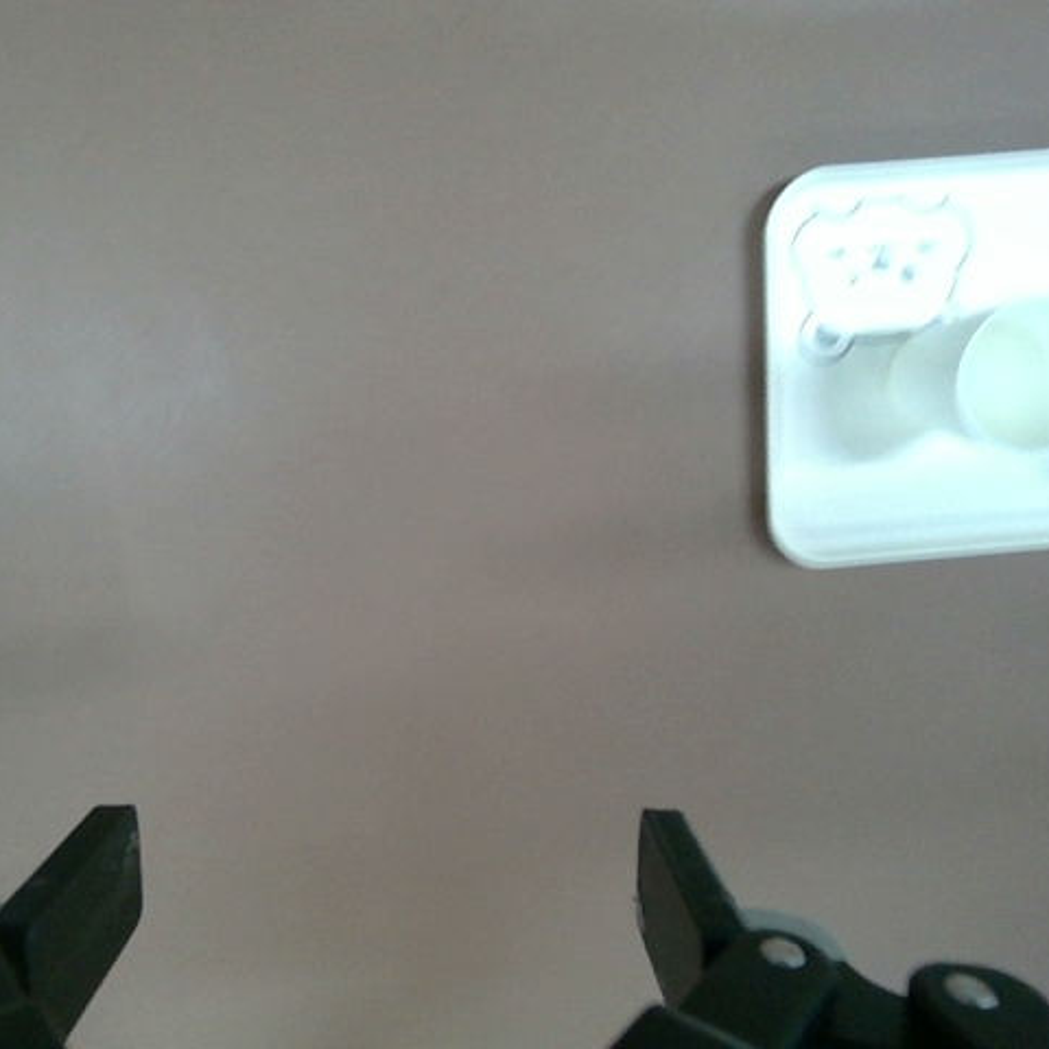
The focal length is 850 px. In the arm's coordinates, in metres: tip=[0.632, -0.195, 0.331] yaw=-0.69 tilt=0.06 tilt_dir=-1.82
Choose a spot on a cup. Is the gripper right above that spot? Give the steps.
Cup: pixel (1015, 376)
Where the gripper would land: (411, 560)
Gap right in the picture ≈ 0.321 m
Gap up in the picture ≈ 0.100 m
Picture right, in the arm's axes = (cos(yaw), sin(yaw)) = (cos(-0.69), sin(-0.69)) = (0.771, -0.637)
Picture up, in the arm's axes = (-sin(yaw), cos(yaw)) = (0.637, 0.771)
Move = gap right · picture right + gap up · picture up = 0.321 · (0.771, -0.637) + 0.100 · (0.637, 0.771) = (0.311, -0.127) m
Target = tip + move = (0.632, -0.195) + (0.311, -0.127) = (0.943, -0.322) m
Length of the move = √(0.311² + (-0.127)²) = 0.336 m
Lined up (within 0.02 m)? 0.336 ≥ 0.02, so no
